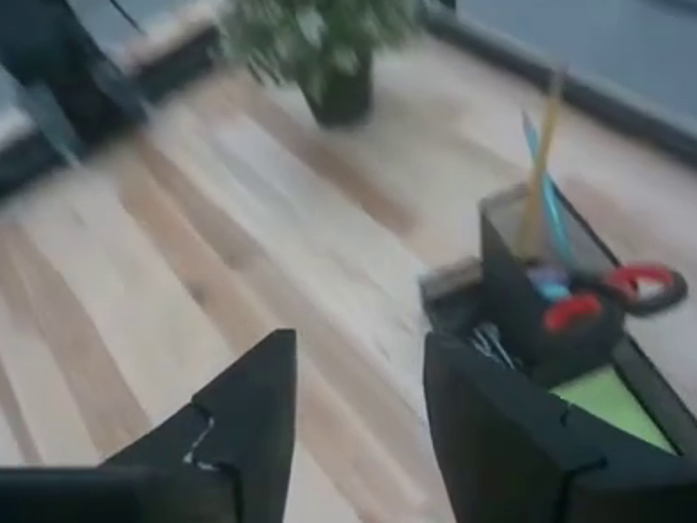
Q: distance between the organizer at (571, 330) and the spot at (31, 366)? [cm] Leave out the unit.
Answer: 46.1
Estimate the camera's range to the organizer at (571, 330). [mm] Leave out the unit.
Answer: 337
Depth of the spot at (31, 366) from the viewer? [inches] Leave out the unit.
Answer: 20.2
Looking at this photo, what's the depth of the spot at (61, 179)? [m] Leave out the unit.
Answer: 0.658
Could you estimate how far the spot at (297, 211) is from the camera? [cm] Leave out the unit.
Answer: 56.7
